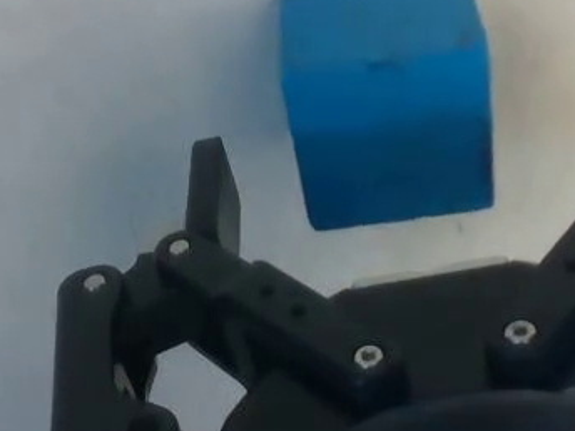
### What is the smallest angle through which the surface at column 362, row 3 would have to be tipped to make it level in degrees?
89°

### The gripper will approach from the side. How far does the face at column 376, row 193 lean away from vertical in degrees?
87°

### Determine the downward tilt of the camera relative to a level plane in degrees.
53°

